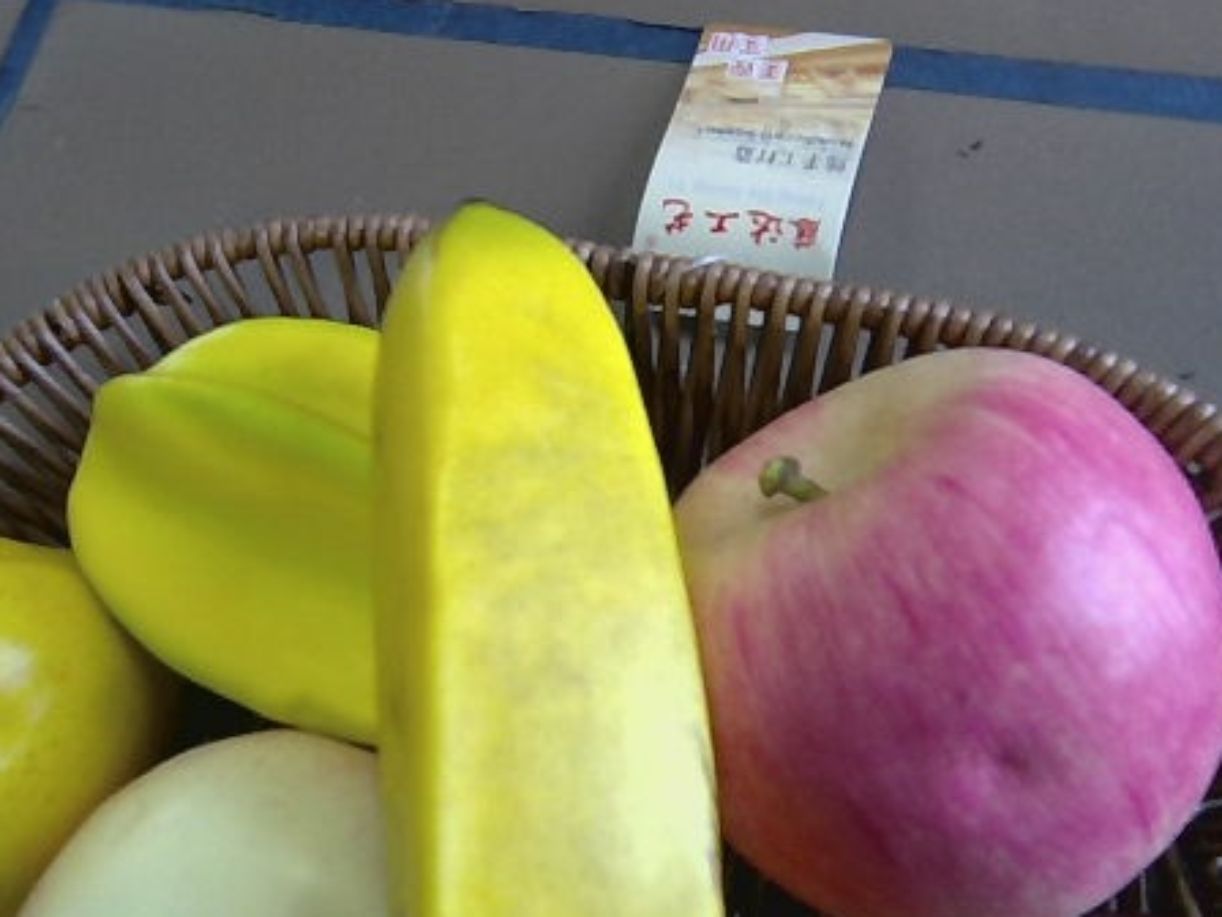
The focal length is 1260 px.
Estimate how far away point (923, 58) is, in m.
0.271
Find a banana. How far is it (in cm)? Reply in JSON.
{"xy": [546, 768], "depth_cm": 14.7}
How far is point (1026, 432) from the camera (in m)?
0.159
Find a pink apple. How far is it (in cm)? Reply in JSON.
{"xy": [972, 645], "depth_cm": 14.9}
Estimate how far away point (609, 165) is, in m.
0.281
